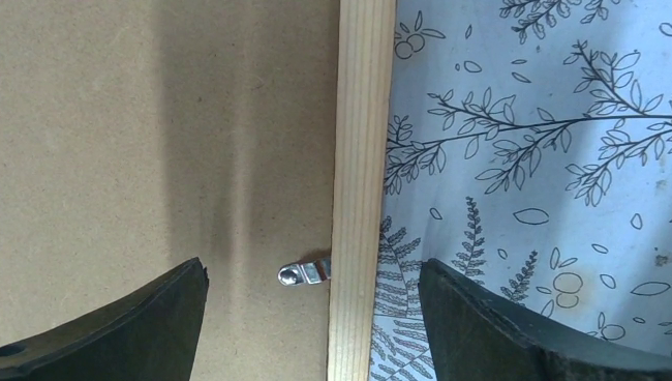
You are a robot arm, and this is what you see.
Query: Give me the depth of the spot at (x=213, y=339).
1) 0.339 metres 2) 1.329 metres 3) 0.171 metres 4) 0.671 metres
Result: 3) 0.171 metres
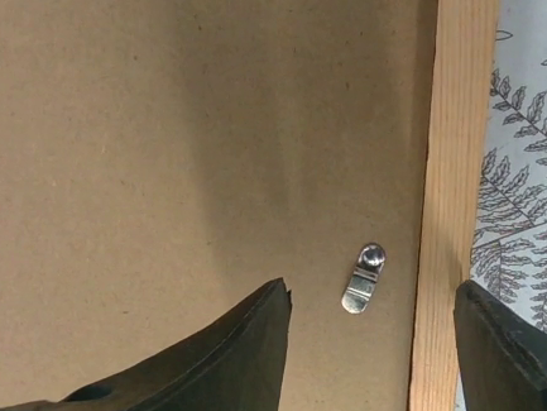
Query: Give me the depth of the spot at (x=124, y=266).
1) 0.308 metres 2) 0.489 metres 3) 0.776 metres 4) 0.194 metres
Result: 4) 0.194 metres
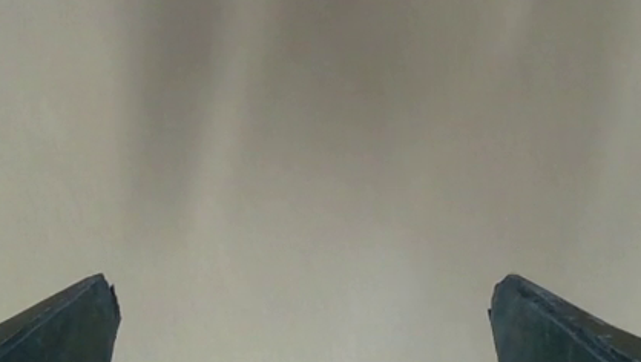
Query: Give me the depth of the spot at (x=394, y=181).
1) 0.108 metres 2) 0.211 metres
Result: 2) 0.211 metres
